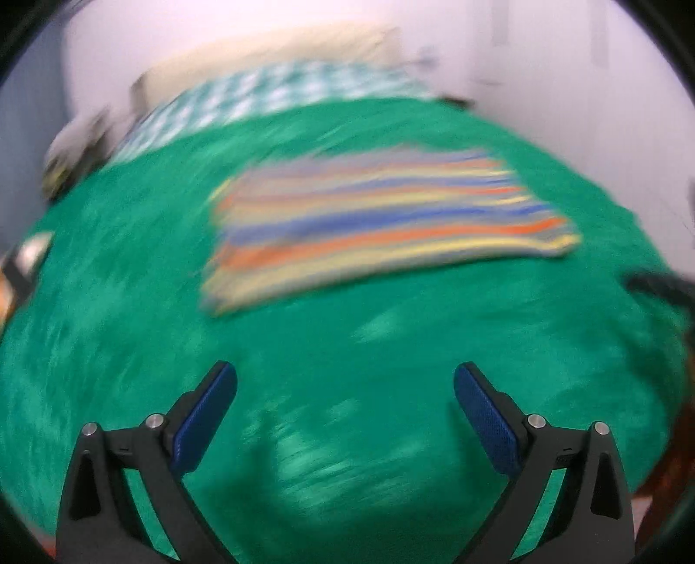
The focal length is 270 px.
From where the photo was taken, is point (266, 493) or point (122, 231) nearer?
point (266, 493)

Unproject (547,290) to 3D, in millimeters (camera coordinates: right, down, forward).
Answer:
(169, 1, 175)

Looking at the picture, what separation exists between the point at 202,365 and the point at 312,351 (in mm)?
71

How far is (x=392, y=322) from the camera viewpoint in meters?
0.17

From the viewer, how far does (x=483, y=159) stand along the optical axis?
1.093 ft

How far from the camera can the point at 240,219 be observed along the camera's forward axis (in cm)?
23.5

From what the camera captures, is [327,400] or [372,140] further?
[372,140]

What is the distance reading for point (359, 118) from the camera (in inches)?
20.93

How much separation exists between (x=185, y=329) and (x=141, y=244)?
16.2 cm

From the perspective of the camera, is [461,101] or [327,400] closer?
[327,400]

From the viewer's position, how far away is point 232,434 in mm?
117

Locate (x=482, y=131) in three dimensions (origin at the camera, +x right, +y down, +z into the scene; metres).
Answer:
(0.320, -0.362, 0.479)

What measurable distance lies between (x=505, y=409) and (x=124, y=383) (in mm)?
217

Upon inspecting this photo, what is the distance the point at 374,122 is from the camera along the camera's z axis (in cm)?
49.5

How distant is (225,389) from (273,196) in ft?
0.74

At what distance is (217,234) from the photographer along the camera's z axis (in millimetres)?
238

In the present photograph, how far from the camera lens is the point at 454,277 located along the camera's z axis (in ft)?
0.62

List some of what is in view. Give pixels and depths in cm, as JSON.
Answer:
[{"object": "green blanket", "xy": [347, 434], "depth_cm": 11.9}, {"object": "teal-and-white checked cloth", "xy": [278, 95], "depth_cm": 92.3}, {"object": "striped garment", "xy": [382, 226], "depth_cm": 22.4}]
